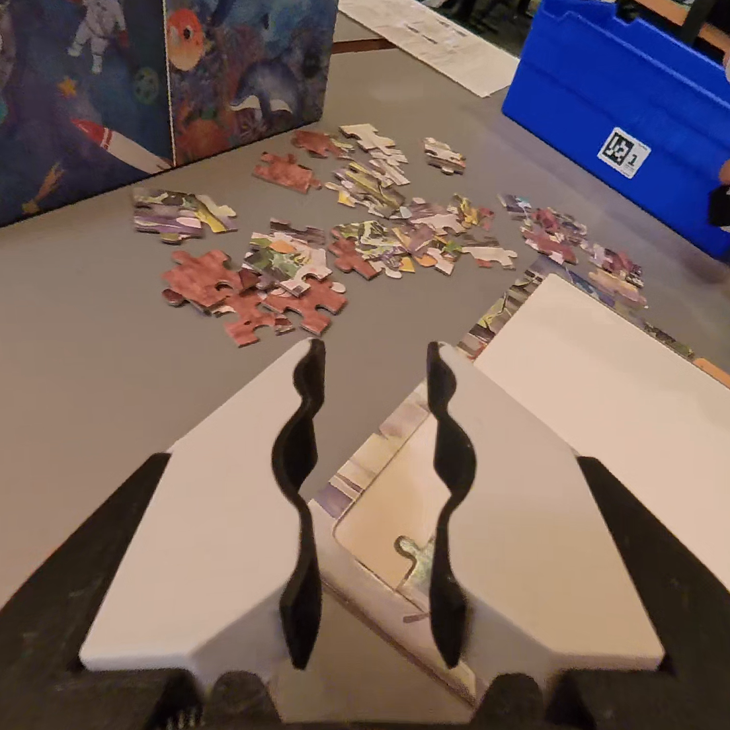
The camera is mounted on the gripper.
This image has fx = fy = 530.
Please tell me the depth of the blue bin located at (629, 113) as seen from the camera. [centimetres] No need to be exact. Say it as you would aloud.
forty-nine centimetres
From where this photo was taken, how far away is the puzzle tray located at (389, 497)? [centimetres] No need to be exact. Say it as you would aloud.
twenty-one centimetres
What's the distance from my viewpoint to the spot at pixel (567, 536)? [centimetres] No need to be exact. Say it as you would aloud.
eight centimetres
